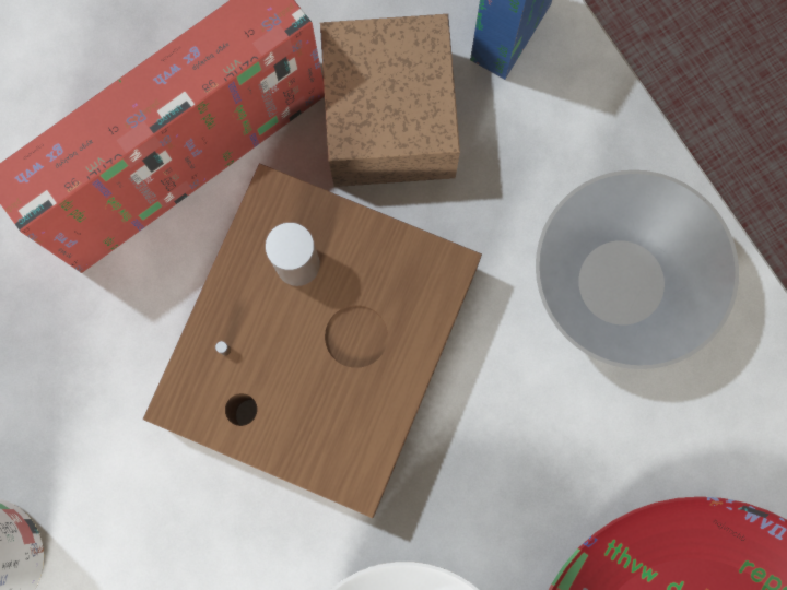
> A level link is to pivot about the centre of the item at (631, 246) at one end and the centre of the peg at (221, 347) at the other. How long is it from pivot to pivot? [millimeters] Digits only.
243
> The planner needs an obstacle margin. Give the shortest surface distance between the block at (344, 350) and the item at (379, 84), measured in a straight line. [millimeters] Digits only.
14
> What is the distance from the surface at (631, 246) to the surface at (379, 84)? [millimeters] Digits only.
186
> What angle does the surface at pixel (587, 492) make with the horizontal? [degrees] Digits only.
0
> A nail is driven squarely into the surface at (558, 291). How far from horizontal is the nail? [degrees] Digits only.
33
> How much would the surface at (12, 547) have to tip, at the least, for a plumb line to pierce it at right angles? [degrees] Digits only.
90
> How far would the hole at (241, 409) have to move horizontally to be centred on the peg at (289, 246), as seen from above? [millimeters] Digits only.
90
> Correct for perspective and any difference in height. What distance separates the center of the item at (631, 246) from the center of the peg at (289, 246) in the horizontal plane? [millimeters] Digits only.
197
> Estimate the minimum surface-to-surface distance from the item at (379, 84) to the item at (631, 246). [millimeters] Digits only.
64
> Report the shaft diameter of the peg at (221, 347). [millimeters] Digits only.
6
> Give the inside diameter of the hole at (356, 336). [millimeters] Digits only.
37
